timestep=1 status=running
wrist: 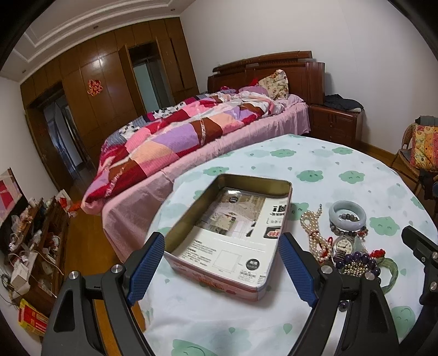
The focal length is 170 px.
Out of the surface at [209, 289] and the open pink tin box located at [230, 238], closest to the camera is the surface at [209, 289].
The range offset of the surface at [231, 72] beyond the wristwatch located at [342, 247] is 195.3 centimetres.
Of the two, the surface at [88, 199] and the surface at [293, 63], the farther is the surface at [293, 63].
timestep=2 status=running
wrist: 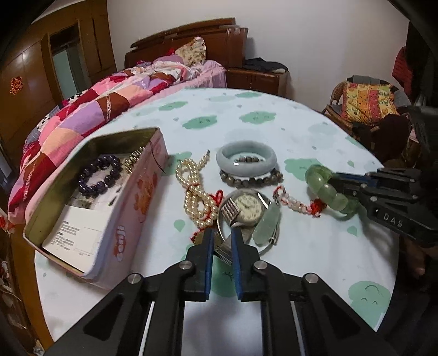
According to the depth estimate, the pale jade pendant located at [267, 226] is 14.5 centimetres from the camera.
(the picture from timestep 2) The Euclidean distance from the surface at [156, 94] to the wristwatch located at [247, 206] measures 110.7 centimetres.
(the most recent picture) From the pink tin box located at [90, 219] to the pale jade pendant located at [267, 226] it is 20.1 centimetres.
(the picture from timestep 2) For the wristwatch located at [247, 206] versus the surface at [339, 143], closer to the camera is the wristwatch located at [247, 206].
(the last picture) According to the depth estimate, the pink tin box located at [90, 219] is 15.8 centimetres from the camera.
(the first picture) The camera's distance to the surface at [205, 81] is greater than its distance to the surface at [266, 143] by 246.3 centimetres.
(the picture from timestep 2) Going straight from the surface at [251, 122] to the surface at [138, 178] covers 21.5 centimetres.
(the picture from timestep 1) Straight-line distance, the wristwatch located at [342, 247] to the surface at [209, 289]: 19.8 centimetres.
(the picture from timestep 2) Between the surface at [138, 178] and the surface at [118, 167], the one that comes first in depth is the surface at [138, 178].
